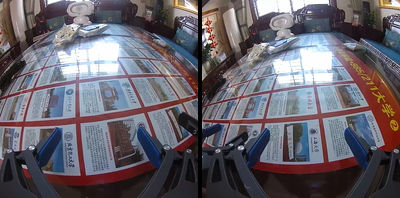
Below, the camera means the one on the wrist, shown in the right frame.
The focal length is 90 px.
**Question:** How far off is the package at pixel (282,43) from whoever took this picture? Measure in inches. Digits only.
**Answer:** 17.4

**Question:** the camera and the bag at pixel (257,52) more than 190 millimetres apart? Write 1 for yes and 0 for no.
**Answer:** 1

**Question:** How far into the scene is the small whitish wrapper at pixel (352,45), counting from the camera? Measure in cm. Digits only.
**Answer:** 35.3

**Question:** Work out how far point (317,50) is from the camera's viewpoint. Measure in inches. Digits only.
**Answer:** 15.2

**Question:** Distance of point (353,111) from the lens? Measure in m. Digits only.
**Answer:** 0.146

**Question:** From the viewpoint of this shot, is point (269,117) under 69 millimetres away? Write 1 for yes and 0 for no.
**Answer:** 0

